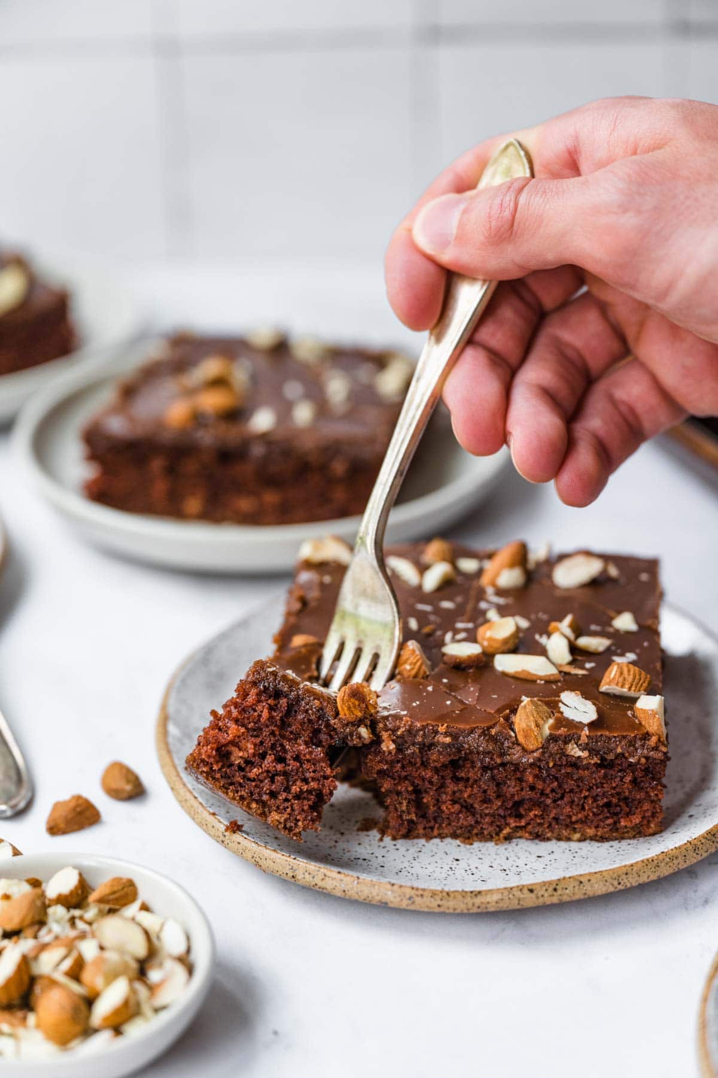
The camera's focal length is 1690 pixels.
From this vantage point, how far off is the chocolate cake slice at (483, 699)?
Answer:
450 mm
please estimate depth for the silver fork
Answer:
479 mm
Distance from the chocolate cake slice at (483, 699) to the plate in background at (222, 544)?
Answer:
139 mm
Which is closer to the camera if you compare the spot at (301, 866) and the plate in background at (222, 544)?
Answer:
the spot at (301, 866)
